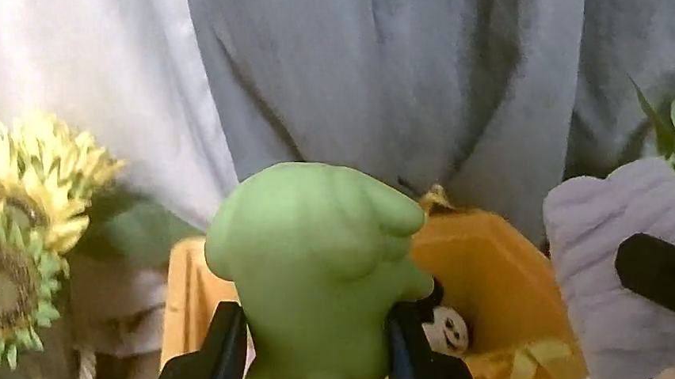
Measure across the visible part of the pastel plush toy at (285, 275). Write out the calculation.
Actual span ≈ 4.8 cm
Edge pixels: (208, 235), (384, 327)
Span in the image = √((384 − 208)² + (327 − 235)²) = 199 px
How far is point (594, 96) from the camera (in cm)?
44.2
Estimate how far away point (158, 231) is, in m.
0.37
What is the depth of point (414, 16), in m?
0.36
